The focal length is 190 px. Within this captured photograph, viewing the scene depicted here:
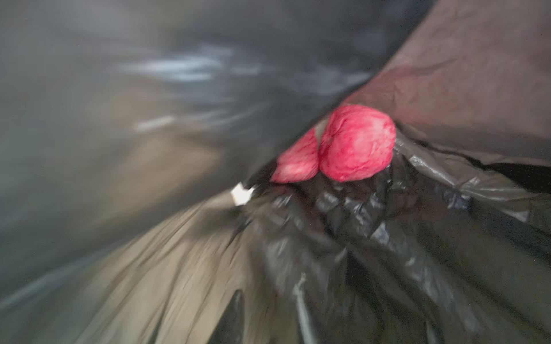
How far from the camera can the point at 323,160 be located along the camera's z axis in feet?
0.678

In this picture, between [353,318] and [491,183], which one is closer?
[353,318]

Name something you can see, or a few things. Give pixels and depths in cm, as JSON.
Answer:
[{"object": "red apple", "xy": [357, 142], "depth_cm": 17.7}]

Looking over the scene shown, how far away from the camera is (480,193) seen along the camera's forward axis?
0.188 meters

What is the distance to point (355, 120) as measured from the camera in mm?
177

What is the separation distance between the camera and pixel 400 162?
0.214m

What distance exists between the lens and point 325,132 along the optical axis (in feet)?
0.669

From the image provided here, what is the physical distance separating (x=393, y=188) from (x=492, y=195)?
0.085 m

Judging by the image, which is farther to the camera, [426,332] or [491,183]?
[491,183]

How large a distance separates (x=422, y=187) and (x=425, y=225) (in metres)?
0.038

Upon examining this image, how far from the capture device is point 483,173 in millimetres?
194

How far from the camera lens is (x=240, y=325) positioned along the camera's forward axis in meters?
0.073

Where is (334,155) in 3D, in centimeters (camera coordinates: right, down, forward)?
(6.2, -2.4, 19.2)

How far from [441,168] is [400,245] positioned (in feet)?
0.306

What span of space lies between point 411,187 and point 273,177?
0.477 ft

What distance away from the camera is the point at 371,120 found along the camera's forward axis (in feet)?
0.569

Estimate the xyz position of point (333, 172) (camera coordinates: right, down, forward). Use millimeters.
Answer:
(64, -9, 202)
